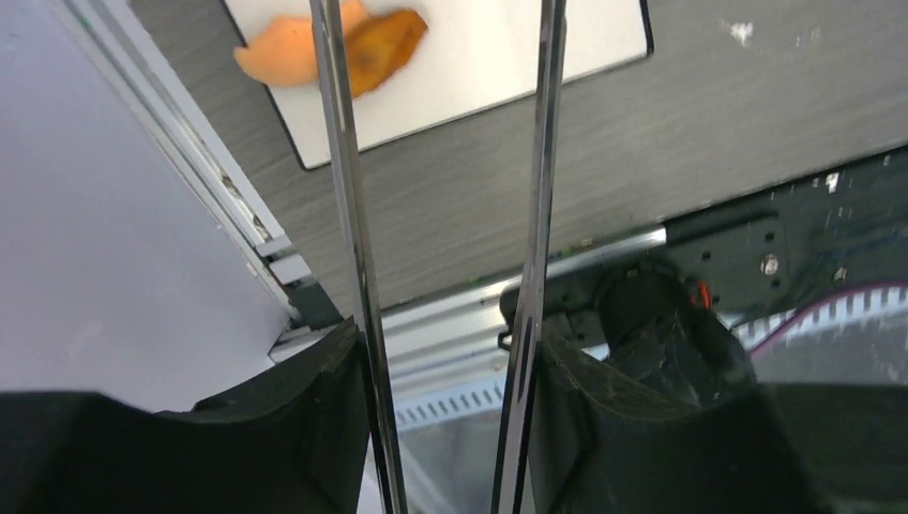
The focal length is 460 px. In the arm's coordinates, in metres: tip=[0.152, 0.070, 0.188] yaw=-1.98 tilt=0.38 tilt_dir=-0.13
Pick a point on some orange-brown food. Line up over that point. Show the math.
Orange-brown food: at (382, 42)
Spot straight below the gripper: (479, 155)
Offset right in the image ≈ -0.052 m
Offset up in the image ≈ 0.070 m
Image right, in the arm's axes = (cos(yaw), sin(yaw)) = (cos(-1.98), sin(-1.98)) = (-0.398, -0.917)
Image up, in the arm's axes = (-sin(yaw), cos(yaw)) = (0.917, -0.398)
Move = offset right * image right + offset up * image up = -0.052 * (-0.398, -0.917) + 0.070 * (0.917, -0.398) = (0.085, 0.020) m
New position = tip + move = (0.152, 0.070) + (0.085, 0.020) = (0.237, 0.090) m
Length of the move = sqrt(0.085^2 + 0.020^2) = 0.087 m
Lined up already (within 0.02 m)? 0.087 >= 0.02, so no
